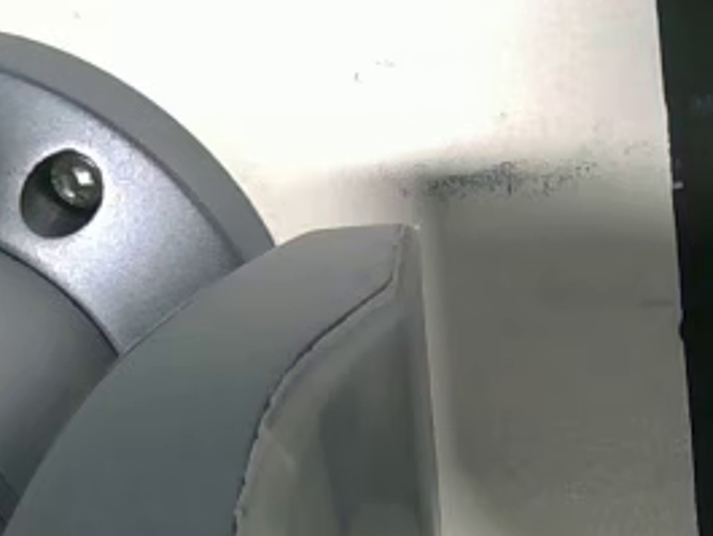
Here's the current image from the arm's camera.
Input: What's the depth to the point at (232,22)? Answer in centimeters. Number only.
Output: 15.8
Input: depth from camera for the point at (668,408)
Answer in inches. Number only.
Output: 6.9
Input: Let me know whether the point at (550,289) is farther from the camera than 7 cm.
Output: Yes
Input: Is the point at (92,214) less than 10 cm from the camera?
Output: No
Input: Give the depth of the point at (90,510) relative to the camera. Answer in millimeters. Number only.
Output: 81
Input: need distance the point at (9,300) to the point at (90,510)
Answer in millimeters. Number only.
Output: 82
